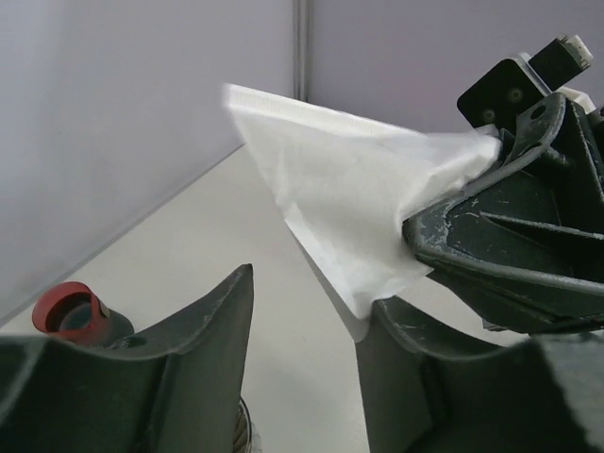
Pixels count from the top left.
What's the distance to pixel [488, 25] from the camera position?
0.598 m
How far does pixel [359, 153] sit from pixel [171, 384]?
0.095 m
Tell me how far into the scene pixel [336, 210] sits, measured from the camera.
0.126 m
